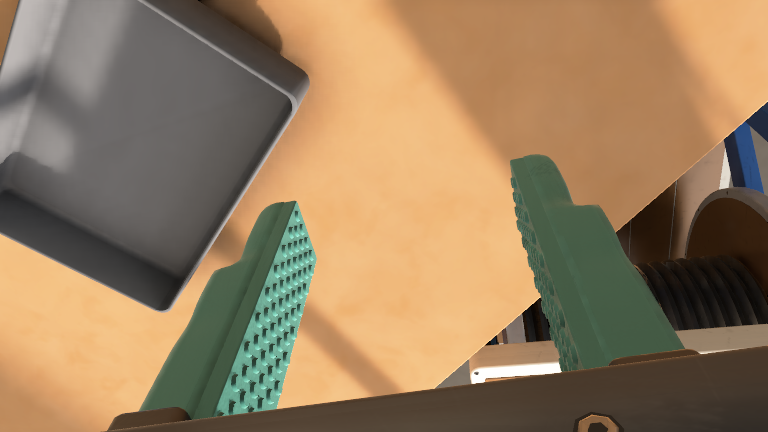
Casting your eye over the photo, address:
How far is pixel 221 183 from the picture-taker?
1.376 ft

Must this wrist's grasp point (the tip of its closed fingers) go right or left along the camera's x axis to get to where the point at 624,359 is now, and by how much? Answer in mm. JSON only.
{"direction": "right", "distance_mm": 26}

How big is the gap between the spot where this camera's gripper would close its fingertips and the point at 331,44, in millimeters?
244

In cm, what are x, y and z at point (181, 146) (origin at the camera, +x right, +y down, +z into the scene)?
(-14.5, -5.0, 40.5)

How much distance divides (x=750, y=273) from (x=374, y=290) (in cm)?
73.5

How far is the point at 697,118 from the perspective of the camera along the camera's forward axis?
1.229 feet

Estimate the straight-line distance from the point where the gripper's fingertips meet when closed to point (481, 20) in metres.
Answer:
0.239

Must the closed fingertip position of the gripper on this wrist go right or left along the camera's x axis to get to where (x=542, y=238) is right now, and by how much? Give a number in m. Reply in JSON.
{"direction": "right", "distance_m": 0.024}

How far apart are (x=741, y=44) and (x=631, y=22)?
0.070 metres

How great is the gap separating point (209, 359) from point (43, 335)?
54.2 cm

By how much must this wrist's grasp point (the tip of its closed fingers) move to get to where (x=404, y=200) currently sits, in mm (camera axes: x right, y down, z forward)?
(9, -11, 275)

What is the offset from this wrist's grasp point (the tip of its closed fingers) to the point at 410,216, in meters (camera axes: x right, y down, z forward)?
(0.014, 0.002, 0.283)

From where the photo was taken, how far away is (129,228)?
450 mm

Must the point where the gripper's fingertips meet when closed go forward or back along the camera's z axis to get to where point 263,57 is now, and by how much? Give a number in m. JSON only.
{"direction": "forward", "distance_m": 0.191}

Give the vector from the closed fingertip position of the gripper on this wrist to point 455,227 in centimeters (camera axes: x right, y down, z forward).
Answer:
(4.9, 1.0, 28.5)

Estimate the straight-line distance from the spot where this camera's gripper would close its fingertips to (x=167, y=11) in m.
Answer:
0.234

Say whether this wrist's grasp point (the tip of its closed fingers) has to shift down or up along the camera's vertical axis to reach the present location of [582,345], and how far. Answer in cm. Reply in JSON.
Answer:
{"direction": "down", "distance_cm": 2.0}

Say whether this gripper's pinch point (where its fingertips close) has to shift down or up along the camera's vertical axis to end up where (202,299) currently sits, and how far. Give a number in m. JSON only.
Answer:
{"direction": "down", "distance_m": 0.019}

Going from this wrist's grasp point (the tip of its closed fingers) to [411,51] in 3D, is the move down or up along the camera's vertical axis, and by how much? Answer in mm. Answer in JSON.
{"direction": "up", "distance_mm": 105}

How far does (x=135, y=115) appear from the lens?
1.293 feet
